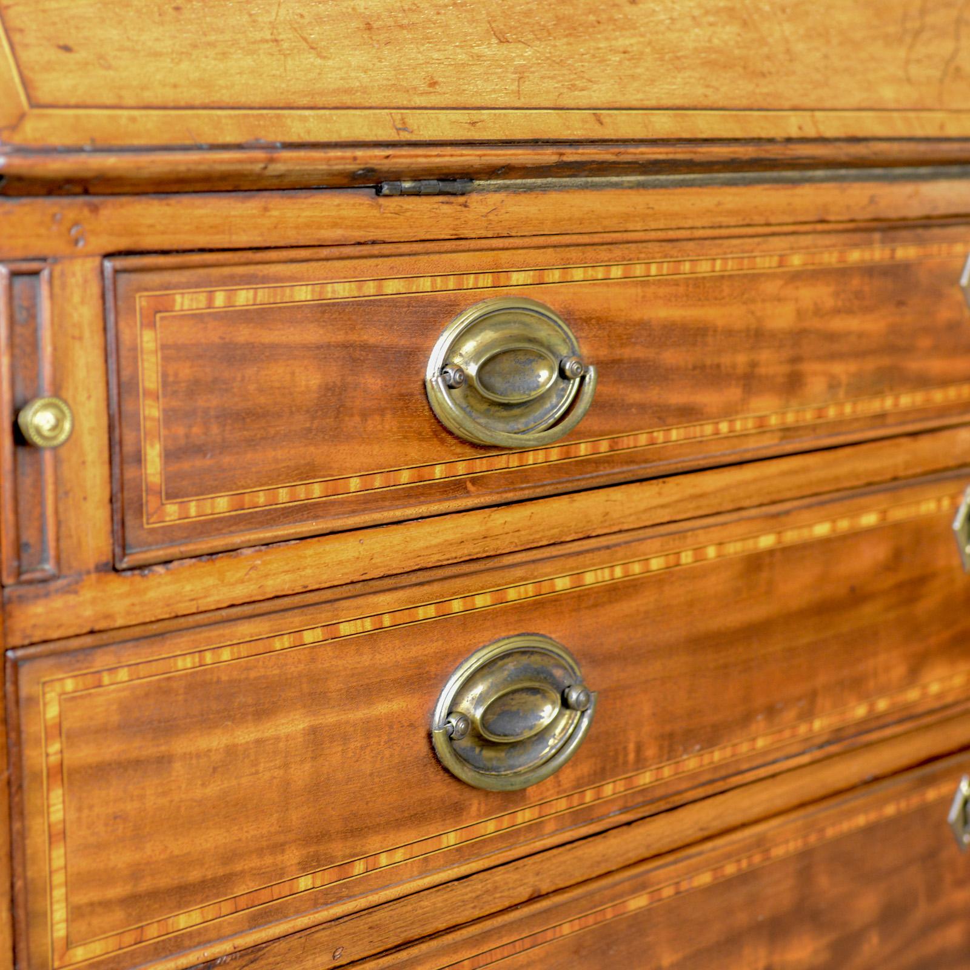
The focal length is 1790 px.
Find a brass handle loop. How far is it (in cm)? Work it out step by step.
Location: (508, 374)
Edge pixels: (429, 363), (596, 386)
Size in the image = sqrt((596 - 429)^2 + (386 - 363)^2) = 169 px
Physical size ≈ 7.5 cm
Depth = focal length * physical size / size in the image = 1790 * 7.5 / 169 = 79.4 cm
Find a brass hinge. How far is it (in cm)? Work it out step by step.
Location: (427, 187)
Edge pixels: (377, 188), (473, 185)
Size in the image = sqrt((473 - 377)^2 + (188 - 185)^2) = 96 px
Physical size ≈ 4.1 cm
Depth = focal length * physical size / size in the image = 1790 * 4.1 / 96 = 76.4 cm
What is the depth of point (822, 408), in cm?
92.5
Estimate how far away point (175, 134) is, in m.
0.699
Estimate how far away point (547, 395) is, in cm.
81.2
